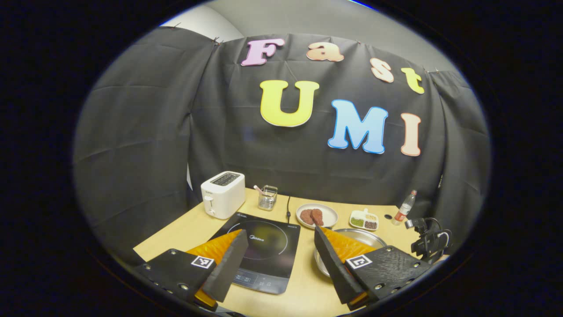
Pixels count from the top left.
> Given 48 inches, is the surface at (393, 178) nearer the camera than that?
yep
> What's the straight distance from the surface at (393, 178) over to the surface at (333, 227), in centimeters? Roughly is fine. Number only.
61
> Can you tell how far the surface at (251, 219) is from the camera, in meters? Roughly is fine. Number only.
0.54
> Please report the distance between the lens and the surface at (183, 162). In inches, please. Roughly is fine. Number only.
34
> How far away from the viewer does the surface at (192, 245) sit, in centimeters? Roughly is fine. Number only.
36
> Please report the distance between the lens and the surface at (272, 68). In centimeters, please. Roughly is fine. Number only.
74
